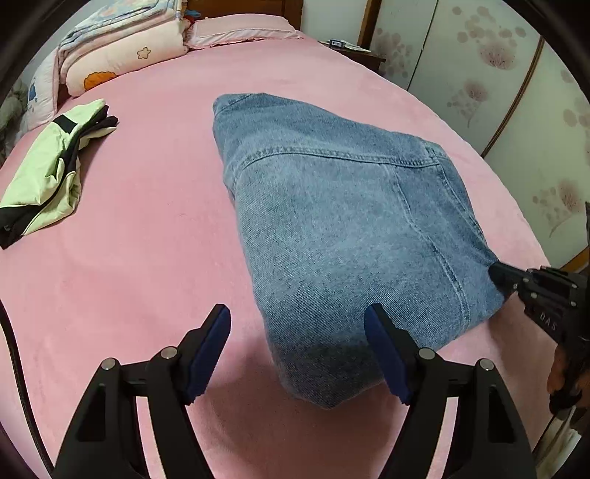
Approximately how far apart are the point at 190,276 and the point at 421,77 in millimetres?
1634

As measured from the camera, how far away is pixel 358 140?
220 millimetres

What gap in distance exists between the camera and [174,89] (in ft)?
1.321

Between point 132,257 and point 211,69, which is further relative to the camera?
point 211,69

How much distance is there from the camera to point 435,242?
16.8 centimetres

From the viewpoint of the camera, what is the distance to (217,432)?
11.5 centimetres

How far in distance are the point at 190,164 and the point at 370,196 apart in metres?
0.215

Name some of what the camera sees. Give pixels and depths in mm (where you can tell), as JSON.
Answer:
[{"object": "pillow", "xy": [240, 31]}, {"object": "pink bed", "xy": [129, 257], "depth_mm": 178}]

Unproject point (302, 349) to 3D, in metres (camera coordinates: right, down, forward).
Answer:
(0.004, 0.048, 0.102)

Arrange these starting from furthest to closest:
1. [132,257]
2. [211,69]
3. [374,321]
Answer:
[211,69] > [132,257] > [374,321]

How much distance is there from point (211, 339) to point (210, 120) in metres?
0.352

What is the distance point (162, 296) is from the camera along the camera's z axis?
165 mm

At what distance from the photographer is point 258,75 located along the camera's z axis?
0.455 m

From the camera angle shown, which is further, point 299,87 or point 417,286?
point 299,87

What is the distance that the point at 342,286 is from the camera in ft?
0.383

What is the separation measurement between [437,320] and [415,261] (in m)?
0.044

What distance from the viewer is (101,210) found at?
0.201 m

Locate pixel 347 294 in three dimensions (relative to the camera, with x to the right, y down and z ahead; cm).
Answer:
(2.8, 2.3, 11.5)
